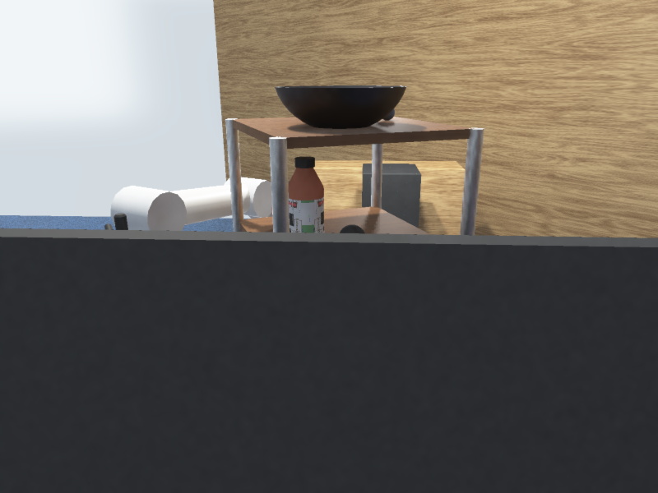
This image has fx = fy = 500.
Of the spot at pixel x=345, y=136 and the spot at pixel x=281, y=122, the lower depth value goes to the spot at pixel x=345, y=136.
From the bowl near x=340, y=104 to the bottle near x=306, y=198 it is one hundred forty-six millimetres.
Measured from the camera, the bowl near x=340, y=104 is six hundred sixty millimetres away.
From the lens, the spot at pixel x=328, y=108 is about six hundred sixty-seven millimetres away.
Of the spot at pixel x=117, y=209 and the spot at pixel x=297, y=181, the one in front from the camera's view is the spot at pixel x=297, y=181.
The bottle near x=306, y=198 lies at roughly seven hundred thirty millimetres from the camera.
